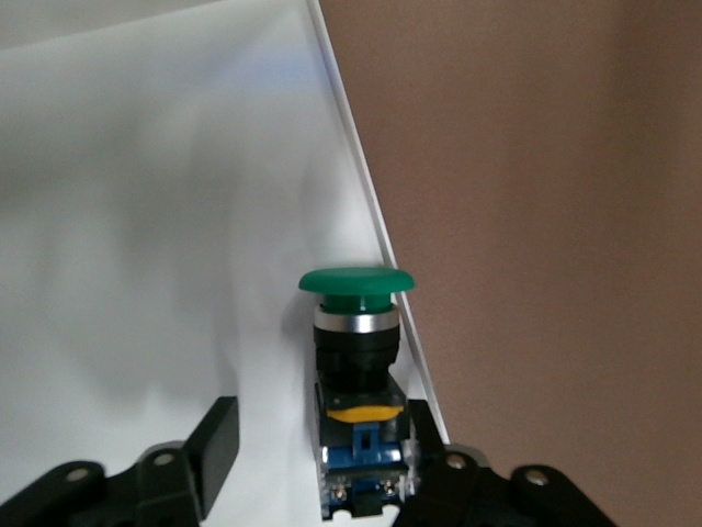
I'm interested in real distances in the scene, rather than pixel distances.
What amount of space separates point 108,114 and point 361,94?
0.119 meters

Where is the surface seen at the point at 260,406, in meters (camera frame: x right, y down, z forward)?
(-0.044, 0.067, 0.202)

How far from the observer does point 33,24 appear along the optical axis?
0.592ft

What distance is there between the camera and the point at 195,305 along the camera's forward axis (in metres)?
0.196

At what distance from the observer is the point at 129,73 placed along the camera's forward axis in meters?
0.187

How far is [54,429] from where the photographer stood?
192 mm

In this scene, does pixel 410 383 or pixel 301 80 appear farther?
pixel 410 383

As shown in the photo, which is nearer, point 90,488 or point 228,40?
point 90,488

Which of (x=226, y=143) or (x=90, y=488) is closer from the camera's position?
(x=90, y=488)

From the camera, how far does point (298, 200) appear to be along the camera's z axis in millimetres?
200

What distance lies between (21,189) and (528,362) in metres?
0.254

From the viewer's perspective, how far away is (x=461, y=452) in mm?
115

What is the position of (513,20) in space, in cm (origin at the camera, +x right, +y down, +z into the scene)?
(8.0, -12.2, 21.0)

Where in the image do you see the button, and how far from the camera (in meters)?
(357, 329), 0.140 meters

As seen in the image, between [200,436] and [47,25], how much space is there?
0.185m

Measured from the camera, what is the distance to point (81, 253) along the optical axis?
0.189 meters

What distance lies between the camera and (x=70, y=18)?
0.598 ft

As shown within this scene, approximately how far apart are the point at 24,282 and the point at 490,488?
0.204 metres
